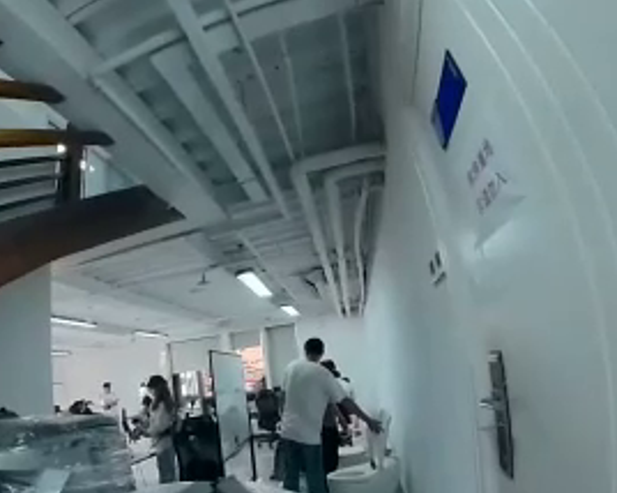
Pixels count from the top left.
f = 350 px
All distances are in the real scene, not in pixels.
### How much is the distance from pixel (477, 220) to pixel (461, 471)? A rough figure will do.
about 98 cm

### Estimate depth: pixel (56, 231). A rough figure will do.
about 106 cm

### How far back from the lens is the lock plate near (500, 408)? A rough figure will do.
about 85 cm

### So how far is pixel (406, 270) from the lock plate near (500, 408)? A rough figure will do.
about 120 cm

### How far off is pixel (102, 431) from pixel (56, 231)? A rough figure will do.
about 78 cm

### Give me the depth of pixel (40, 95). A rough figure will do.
about 106 cm

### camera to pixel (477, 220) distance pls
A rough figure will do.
about 94 cm

